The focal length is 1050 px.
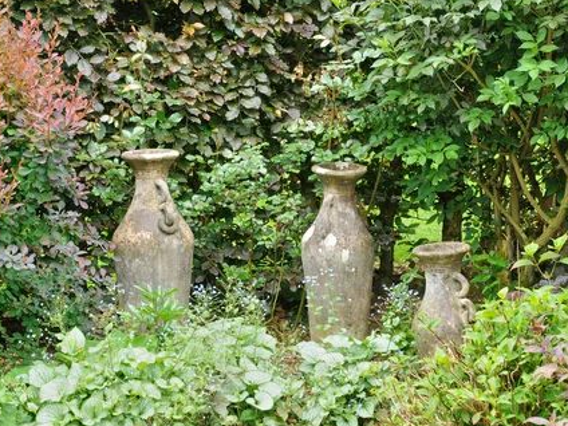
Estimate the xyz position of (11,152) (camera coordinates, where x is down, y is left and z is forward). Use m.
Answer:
(-0.26, 1.15, 4.45)

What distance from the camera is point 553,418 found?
3249 mm

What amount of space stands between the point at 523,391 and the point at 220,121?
272 cm

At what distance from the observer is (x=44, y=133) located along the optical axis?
4.44 meters

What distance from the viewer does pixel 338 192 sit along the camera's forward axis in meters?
5.23

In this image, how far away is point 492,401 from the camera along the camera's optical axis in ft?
11.6

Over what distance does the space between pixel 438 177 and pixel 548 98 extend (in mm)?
713

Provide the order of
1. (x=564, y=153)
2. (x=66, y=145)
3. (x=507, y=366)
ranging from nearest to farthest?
(x=507, y=366)
(x=66, y=145)
(x=564, y=153)

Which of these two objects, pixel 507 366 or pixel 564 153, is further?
pixel 564 153

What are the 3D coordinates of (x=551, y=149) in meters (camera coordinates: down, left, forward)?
(-0.33, -1.40, 5.46)

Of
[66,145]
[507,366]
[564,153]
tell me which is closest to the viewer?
[507,366]

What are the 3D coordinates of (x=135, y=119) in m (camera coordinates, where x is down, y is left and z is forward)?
(-0.48, 0.76, 5.42)

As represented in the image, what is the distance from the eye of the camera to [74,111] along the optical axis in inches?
176

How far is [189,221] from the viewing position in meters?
5.70

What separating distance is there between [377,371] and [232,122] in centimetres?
191

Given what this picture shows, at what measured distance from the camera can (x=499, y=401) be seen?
11.6ft

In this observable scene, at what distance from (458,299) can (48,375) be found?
183cm

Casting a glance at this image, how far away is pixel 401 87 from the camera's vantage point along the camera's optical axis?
17.0ft

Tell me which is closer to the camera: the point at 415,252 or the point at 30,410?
the point at 30,410

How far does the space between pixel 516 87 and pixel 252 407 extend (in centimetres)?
190

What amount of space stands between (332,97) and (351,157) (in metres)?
0.40

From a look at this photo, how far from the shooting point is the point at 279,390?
4254 mm

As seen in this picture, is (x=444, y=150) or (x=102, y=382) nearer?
(x=102, y=382)
